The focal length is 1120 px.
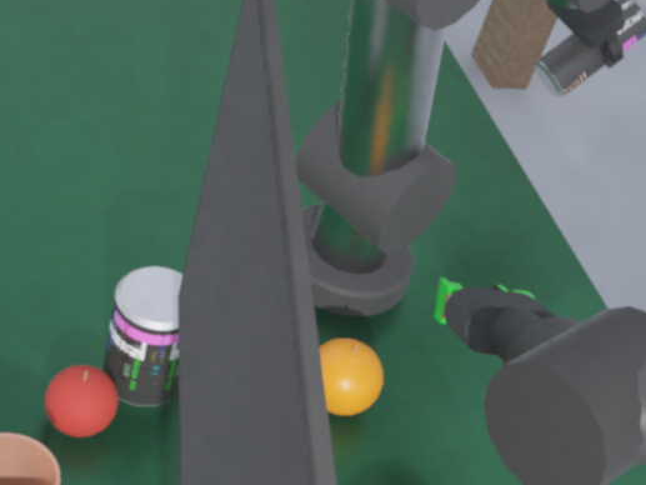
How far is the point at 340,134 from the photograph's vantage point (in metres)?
1.05

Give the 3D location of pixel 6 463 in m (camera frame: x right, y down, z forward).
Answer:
(-0.244, 0.170, 0.863)

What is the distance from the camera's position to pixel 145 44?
141.8cm

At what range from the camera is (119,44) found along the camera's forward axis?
140.5 centimetres

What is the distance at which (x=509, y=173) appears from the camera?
4.599 ft

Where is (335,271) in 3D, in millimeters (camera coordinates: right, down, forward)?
(13, 30, 1140)

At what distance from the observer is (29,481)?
0.87 meters

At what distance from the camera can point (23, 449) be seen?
2.804 feet

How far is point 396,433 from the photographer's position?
105.0cm

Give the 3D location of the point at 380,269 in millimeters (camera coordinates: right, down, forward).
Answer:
(59, 28, 1159)

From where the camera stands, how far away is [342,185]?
3.511 feet

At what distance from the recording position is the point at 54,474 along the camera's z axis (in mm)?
837

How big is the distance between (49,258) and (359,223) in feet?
1.01
